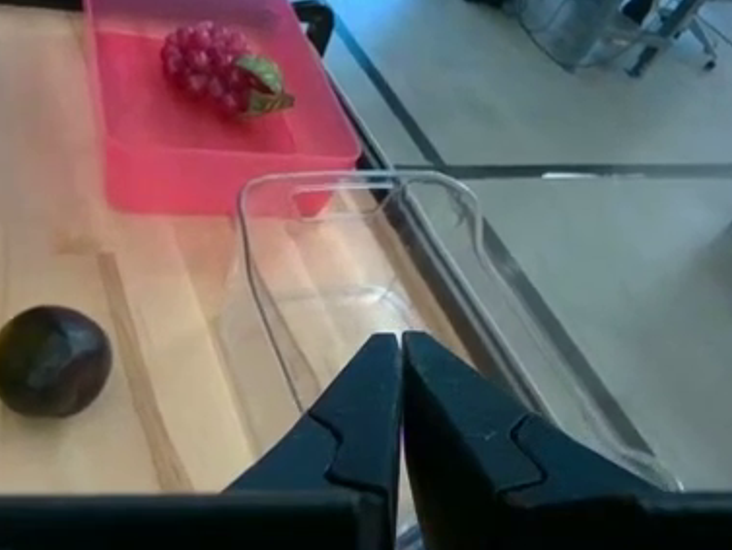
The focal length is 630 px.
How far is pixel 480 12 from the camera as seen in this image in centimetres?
335.4

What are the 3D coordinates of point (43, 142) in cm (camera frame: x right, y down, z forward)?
(-23.8, -9.7, 45.7)

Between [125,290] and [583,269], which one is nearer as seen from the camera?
[125,290]

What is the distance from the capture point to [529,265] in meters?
2.01

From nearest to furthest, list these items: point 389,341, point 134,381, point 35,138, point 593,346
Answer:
point 389,341 → point 134,381 → point 35,138 → point 593,346

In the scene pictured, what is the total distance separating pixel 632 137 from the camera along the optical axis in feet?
9.71

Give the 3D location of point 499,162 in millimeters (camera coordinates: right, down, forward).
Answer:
(502, -424, 2379)

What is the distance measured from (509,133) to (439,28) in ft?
2.62

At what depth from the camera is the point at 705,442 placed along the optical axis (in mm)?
1787

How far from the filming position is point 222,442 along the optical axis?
360mm

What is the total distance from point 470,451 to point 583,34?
3630 millimetres

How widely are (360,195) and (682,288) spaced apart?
6.704 feet

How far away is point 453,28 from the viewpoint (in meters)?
3.07

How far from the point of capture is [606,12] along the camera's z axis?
316.0 cm

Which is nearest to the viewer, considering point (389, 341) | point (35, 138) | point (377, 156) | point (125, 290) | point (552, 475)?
point (552, 475)

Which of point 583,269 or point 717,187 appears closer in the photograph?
point 583,269

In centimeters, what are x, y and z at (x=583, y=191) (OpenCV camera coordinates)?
(83.9, -32.4, 245.3)

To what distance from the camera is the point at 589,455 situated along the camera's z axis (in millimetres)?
66

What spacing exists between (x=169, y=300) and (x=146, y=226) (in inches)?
2.60

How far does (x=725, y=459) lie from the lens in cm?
177.1

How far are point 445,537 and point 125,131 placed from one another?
48.5cm

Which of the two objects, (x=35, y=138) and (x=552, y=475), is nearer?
(x=552, y=475)

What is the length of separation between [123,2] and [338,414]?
60.2cm
